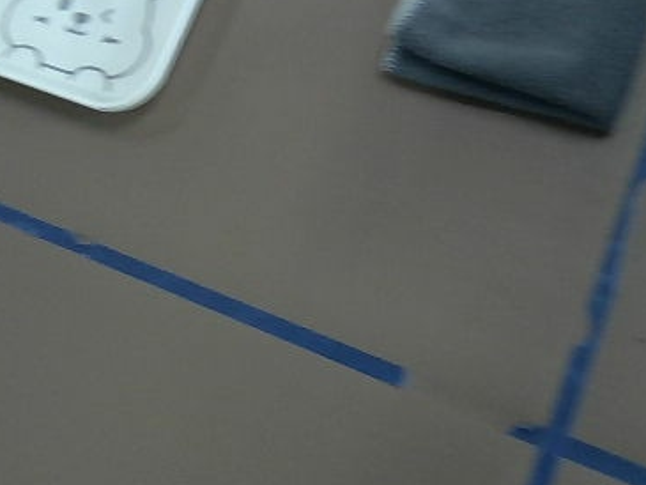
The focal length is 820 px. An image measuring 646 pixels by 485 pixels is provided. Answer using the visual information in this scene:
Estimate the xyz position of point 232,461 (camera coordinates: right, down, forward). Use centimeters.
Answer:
(-4.4, 10.7, 40.4)

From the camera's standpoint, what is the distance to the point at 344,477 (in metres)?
0.389

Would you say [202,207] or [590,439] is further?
[202,207]

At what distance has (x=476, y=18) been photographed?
1.364ft

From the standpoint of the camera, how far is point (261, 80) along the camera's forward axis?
45.2 centimetres

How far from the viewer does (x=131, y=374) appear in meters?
0.427

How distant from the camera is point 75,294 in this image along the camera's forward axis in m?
0.445

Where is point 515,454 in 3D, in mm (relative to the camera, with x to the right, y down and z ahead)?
(87, 96, 374)

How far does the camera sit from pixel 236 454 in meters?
0.404

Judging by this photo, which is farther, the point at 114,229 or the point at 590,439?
the point at 114,229

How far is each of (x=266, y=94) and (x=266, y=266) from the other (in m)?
0.097

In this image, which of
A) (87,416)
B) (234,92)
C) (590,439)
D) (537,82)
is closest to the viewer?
(590,439)

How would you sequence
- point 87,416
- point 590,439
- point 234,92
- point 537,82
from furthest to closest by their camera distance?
point 234,92, point 87,416, point 537,82, point 590,439

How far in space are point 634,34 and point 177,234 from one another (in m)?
0.254

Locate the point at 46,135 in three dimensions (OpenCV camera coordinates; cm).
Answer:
(-16.1, -6.3, 47.5)

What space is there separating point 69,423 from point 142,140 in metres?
0.158

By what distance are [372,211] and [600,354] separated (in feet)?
0.422

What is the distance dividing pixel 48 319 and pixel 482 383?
23.2 cm

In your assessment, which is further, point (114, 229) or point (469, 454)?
point (114, 229)

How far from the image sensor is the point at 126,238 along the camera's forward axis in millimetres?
447

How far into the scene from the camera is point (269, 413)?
1.329 ft

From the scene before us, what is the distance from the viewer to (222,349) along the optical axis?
1.373ft

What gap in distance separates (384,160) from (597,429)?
0.540ft
